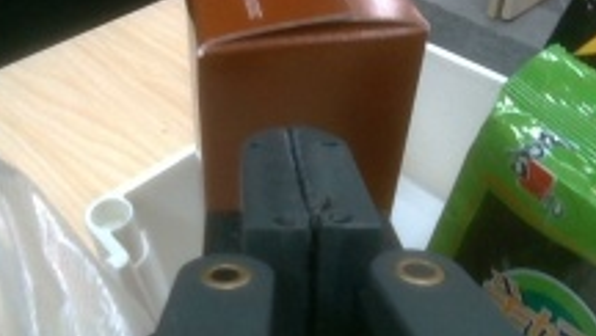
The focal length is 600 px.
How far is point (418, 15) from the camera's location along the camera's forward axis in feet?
0.405

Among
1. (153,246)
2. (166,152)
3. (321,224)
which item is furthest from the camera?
(166,152)

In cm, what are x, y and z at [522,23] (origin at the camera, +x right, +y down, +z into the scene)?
(61.6, -40.3, 171.2)

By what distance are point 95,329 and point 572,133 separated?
14.1 centimetres

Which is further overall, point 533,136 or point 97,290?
point 533,136

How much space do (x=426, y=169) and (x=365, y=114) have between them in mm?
234

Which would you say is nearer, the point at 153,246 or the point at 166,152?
the point at 153,246

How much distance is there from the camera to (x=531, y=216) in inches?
7.38

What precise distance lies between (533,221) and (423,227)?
0.142 meters

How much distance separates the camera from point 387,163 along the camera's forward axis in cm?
13.2

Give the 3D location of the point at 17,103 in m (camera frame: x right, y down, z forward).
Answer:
(-0.201, -0.046, 0.409)

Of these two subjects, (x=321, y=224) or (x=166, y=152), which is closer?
(x=321, y=224)

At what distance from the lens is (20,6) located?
1.186 m

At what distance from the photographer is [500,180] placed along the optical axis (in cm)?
19.4

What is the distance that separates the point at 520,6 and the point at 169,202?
169.1 cm

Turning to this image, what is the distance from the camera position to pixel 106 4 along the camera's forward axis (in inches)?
51.76

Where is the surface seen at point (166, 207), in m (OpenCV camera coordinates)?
(-0.058, 0.017, 0.258)

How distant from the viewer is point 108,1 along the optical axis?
1319mm

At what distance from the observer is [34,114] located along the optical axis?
40.1cm

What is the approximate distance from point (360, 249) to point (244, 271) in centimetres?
1.7

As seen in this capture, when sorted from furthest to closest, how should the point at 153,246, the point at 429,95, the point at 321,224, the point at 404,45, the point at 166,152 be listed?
the point at 166,152
the point at 429,95
the point at 153,246
the point at 404,45
the point at 321,224

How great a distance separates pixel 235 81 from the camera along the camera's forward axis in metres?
0.107

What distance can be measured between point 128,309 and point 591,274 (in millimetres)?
124
